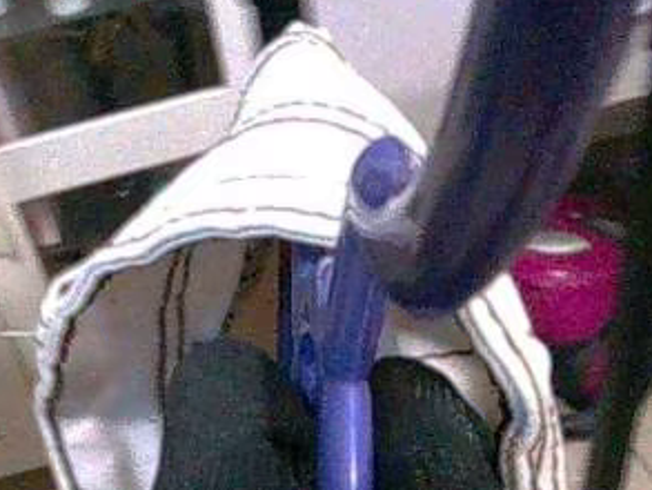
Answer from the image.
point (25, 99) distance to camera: 83.8 centimetres
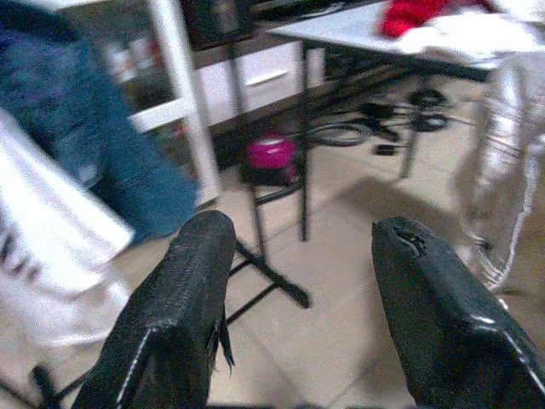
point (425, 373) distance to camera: 6.8 centimetres
